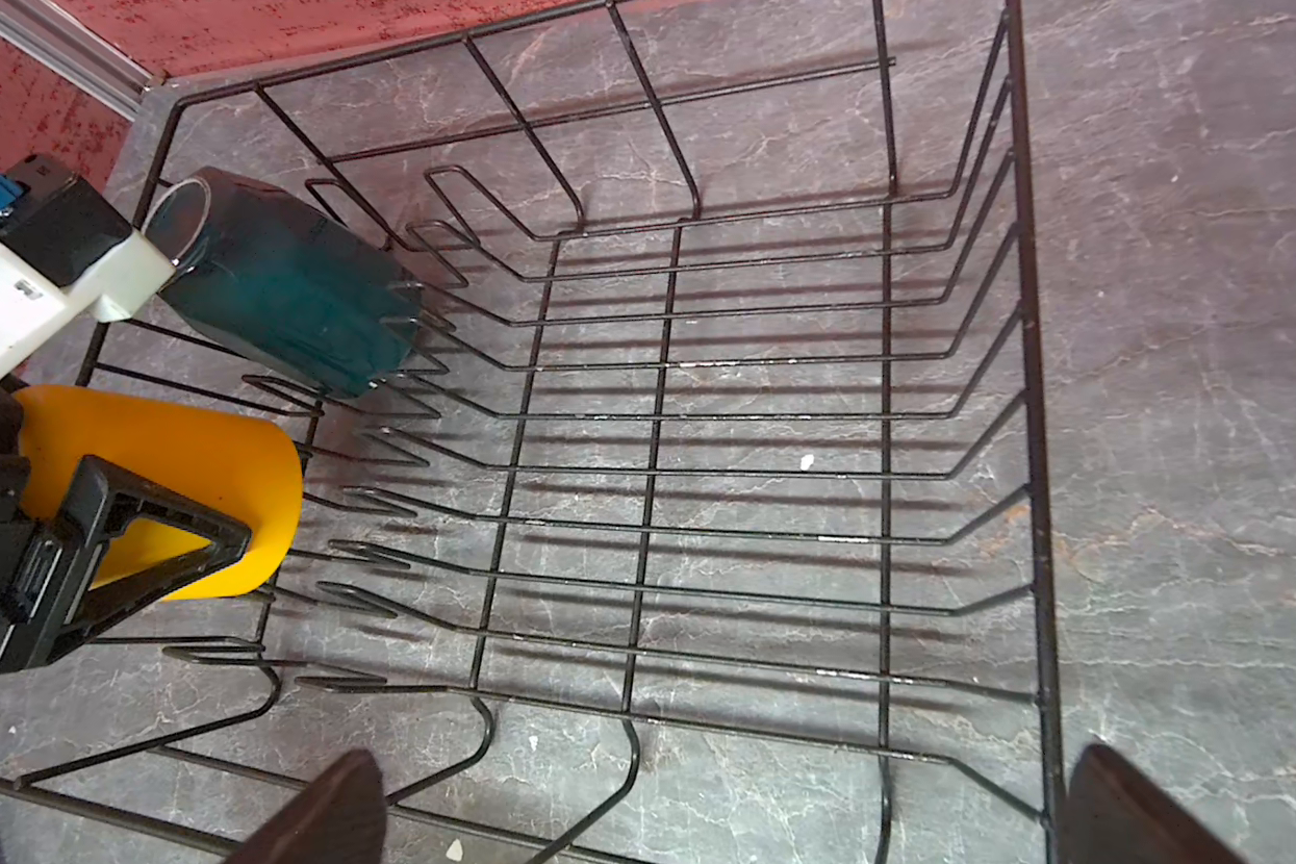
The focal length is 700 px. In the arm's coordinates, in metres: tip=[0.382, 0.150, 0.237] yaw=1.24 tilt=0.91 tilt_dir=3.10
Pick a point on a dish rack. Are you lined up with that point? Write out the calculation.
Dish rack: pixel (660, 589)
Going straight down, the gripper lands at: (898, 741)
Error right in the picture ≈ -0.106 m
Error up in the picture ≈ 0.059 m
Picture right, in the arm's axes = (cos(yaw), sin(yaw)) = (cos(1.24), sin(1.24)) = (0.325, 0.946)
Picture up, in the arm's axes = (-sin(yaw), cos(yaw)) = (-0.946, 0.325)
Move = error right × picture right + error up × picture up = -0.106 × (0.325, 0.946) + 0.059 × (-0.946, 0.325) = (-0.090, -0.081) m
New position = tip + move = (0.382, 0.150) + (-0.090, -0.081) = (0.292, 0.069) m
Length of the move = √((-0.090)² + (-0.081)²) = 0.121 m
Lined up (within 0.02 m)? 0.121 ≥ 0.02, so no
